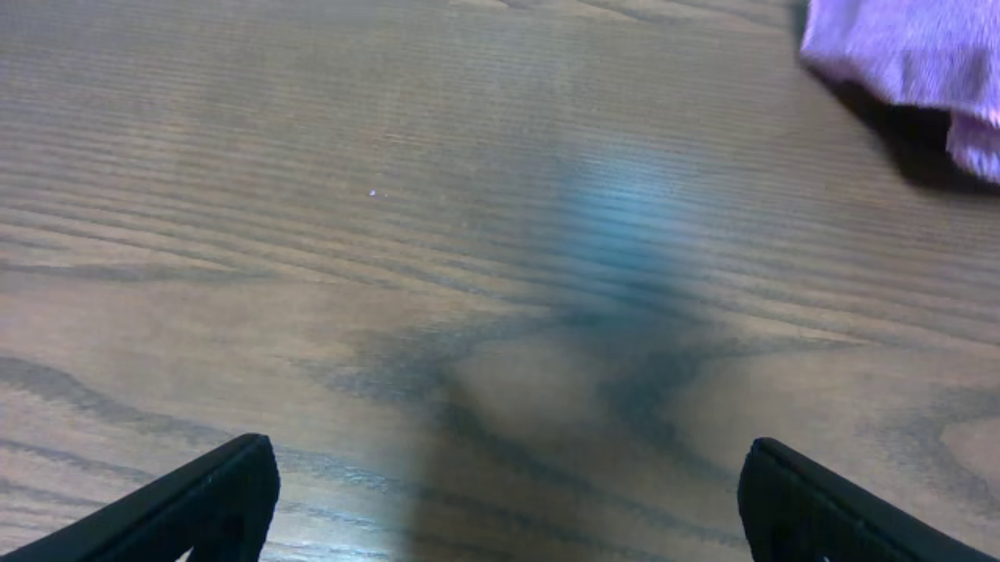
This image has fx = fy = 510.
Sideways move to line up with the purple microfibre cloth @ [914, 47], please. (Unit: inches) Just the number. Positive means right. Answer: +7.5
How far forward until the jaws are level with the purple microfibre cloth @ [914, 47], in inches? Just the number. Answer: 7.3
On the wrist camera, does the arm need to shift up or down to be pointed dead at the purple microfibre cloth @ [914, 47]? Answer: up
